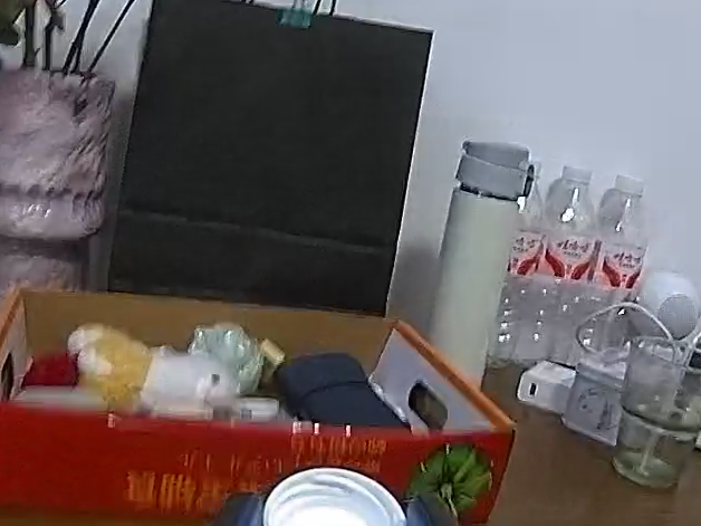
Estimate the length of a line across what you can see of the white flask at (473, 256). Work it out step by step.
Real span ≈ 6.3 cm
Opposite edges: (440, 249), (508, 264)
Apparent span = √((508 − 440)² + (264 − 249)²) = 70 px
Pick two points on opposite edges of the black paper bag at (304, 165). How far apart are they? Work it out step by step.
Real span ≈ 25.2 cm
Opposite edges: (128, 136), (408, 183)
Apparent span = √((408 − 128)² + (183 − 136)²) = 284 px
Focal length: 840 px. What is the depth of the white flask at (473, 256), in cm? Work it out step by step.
Depth = focal length × real span / apparent span = 840 × 6.3 / 70 = 75.6 cm
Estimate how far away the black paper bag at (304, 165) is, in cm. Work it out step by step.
Depth = focal length × real span / apparent span = 840 × 25.2 / 284 = 74.5 cm
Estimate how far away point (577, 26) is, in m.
0.84
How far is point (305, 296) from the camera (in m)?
0.76
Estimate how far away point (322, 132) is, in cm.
72.8
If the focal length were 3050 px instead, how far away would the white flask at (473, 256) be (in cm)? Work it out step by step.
Depth = focal length × real span / apparent span = 3050 × 6.3 / 70 = 274.5 cm
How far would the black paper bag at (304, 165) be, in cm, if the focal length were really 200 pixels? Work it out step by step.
Depth = focal length × real span / apparent span = 200 × 25.2 / 284 = 17.7 cm
